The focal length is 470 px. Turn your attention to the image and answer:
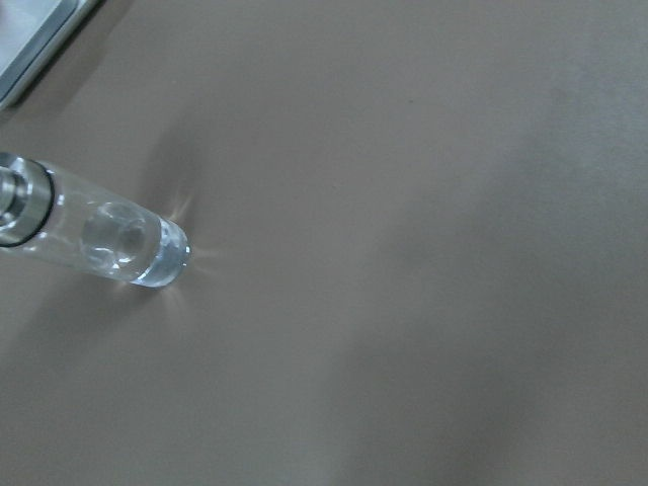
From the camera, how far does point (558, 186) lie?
34.6cm

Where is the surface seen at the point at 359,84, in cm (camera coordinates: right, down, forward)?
(2.9, -13.3, 39.8)

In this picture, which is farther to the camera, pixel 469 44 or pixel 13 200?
pixel 469 44

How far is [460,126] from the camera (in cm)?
37.1

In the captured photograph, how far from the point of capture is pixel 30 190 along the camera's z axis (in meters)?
0.254

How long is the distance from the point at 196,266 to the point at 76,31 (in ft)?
0.954

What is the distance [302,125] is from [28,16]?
0.293 m

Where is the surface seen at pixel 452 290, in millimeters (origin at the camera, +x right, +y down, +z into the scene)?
(94, 36, 349)

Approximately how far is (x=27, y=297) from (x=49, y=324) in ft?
0.121

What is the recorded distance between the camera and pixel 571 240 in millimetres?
337

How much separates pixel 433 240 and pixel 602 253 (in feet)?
0.384

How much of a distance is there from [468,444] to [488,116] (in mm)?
245

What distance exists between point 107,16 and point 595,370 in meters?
0.538

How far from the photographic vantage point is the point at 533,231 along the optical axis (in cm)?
34.4

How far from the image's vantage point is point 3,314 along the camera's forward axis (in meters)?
0.435

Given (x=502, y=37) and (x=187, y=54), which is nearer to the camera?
(x=502, y=37)

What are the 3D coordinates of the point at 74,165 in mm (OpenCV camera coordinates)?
(-241, -73, 449)

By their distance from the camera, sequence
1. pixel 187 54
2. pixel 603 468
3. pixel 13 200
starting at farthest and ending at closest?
pixel 187 54 > pixel 603 468 > pixel 13 200

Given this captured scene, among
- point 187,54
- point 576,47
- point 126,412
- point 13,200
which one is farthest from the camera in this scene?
point 187,54

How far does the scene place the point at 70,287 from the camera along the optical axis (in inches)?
16.70

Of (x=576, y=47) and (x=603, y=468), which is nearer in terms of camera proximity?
(x=603, y=468)

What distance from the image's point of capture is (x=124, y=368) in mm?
397

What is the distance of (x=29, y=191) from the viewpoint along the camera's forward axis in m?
0.254
